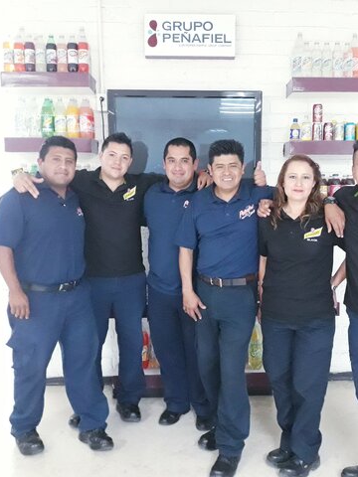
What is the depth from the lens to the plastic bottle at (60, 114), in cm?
325.2
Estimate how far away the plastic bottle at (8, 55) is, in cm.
315.5
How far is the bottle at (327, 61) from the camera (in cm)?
329.6
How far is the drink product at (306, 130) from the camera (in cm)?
336.0
